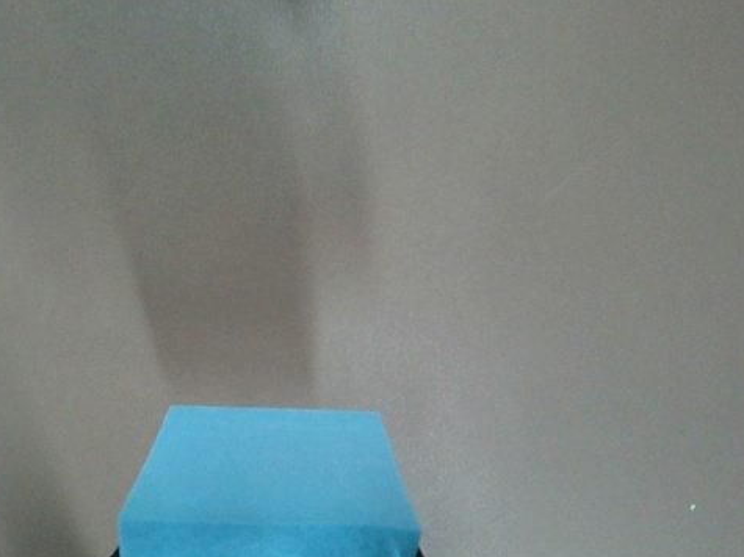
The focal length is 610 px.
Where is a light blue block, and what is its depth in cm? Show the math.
Position in the image: (270, 528)
Opposite edges: (121, 553), (415, 553)
Size in the image = 415 - 121 = 294 px
Physical size ~ 5.7 cm
Distance from the camera = focal length * physical size / size in the image = 610 * 5.7 / 294 = 11.8 cm
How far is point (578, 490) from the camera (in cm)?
27.5
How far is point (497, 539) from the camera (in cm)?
28.0
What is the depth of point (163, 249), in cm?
25.0
